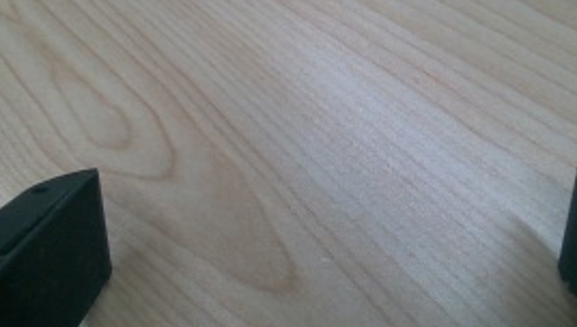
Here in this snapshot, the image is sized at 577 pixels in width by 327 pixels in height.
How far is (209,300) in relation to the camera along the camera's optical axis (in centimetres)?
9.4

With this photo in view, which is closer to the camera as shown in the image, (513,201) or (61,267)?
(61,267)

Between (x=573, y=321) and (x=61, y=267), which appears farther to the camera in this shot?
(x=573, y=321)

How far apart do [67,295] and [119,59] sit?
68 mm

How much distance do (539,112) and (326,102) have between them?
0.169ft

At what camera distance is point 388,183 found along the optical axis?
0.105 m

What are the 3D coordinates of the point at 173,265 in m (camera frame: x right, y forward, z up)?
(-0.024, 0.097, -0.021)

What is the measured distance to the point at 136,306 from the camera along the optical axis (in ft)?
0.308

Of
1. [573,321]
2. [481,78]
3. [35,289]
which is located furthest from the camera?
[481,78]

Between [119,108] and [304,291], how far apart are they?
0.203ft

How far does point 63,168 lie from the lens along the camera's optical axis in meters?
0.107

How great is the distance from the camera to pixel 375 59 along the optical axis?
11.9cm

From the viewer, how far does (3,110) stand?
11.3 centimetres

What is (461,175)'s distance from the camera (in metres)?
0.105

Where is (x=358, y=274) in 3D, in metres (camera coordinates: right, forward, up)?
(0.014, 0.096, -0.023)

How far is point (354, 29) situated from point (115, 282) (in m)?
0.085

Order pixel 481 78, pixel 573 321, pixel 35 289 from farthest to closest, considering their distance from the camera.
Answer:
pixel 481 78
pixel 573 321
pixel 35 289

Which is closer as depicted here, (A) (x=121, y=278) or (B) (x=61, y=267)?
(B) (x=61, y=267)

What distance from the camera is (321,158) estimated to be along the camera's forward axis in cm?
10.8

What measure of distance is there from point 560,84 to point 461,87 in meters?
0.025

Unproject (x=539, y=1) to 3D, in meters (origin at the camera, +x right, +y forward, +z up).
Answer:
(0.069, 0.127, 0.045)

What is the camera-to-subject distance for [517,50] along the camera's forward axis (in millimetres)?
120
